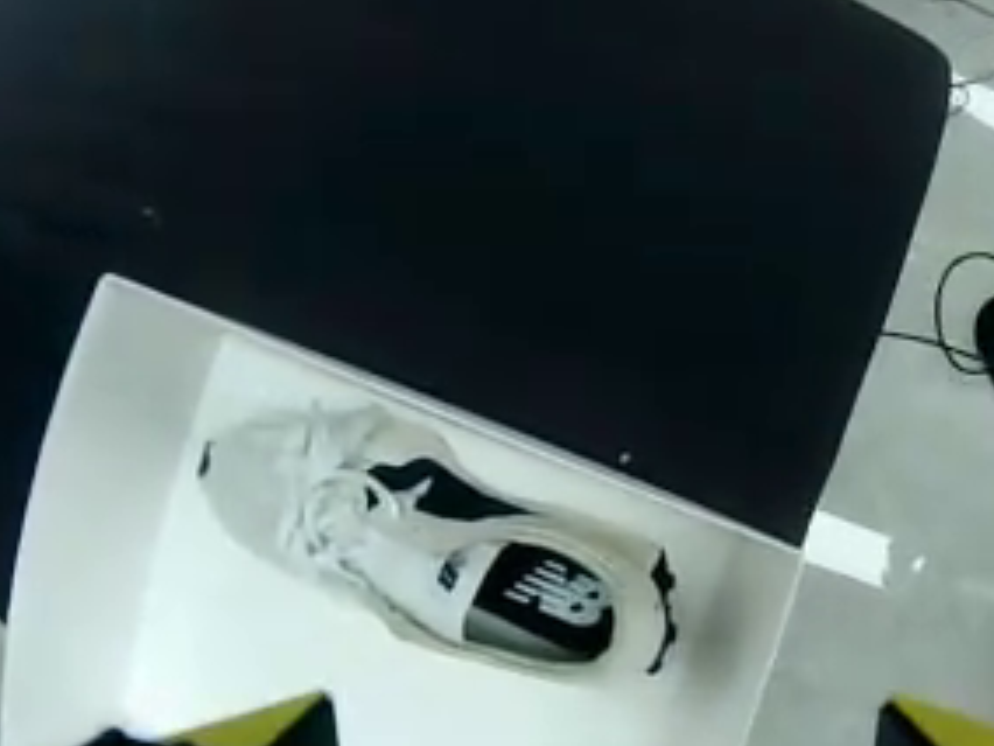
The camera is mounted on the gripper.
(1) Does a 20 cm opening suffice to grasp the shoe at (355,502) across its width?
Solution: Yes
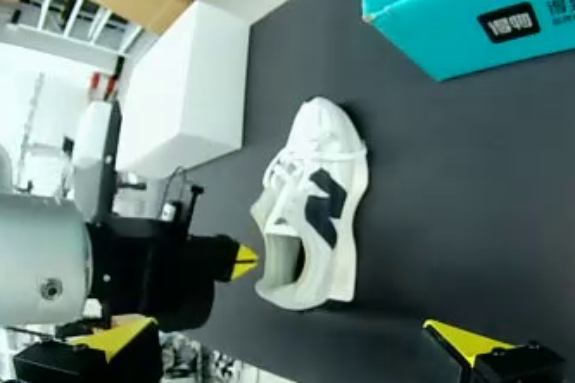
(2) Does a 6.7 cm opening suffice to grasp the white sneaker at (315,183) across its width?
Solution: No
